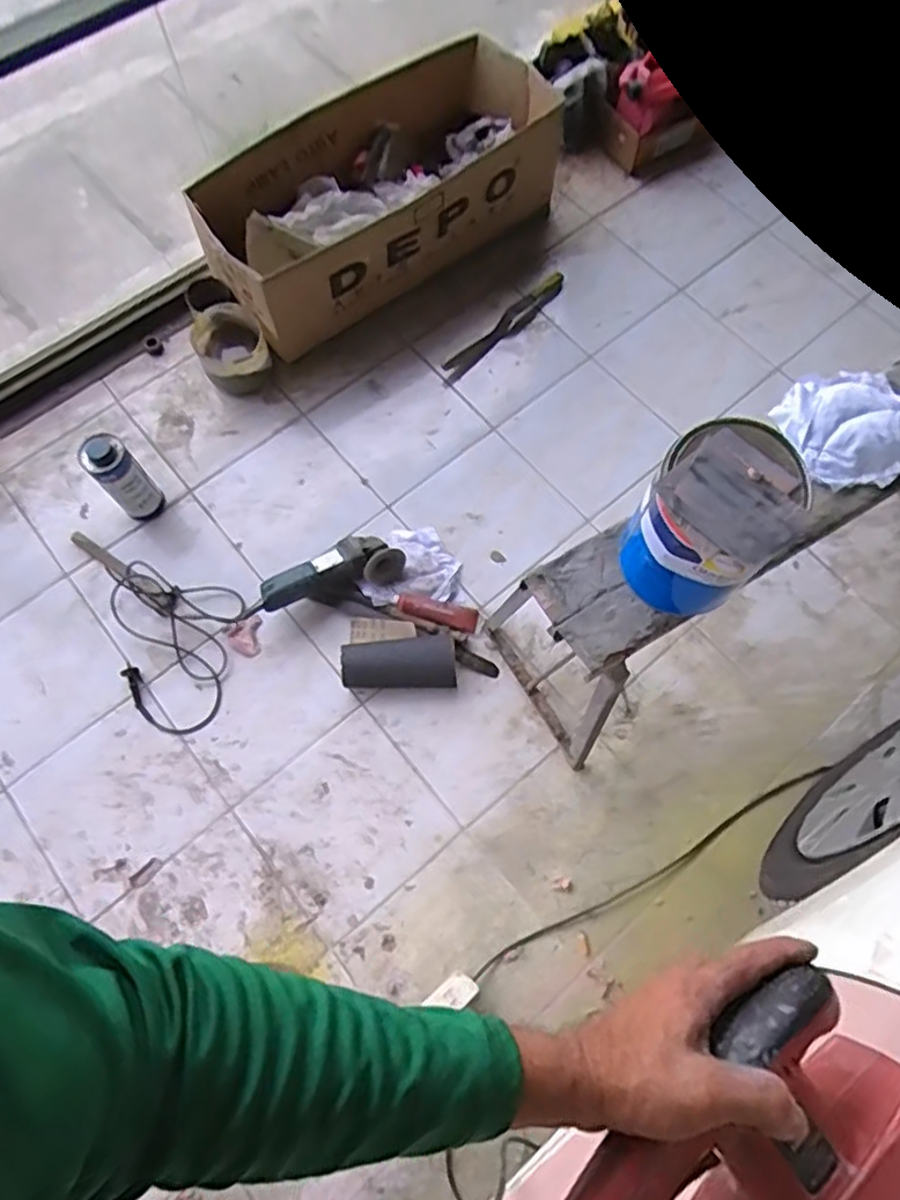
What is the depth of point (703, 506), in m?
0.78
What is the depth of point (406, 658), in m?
1.33
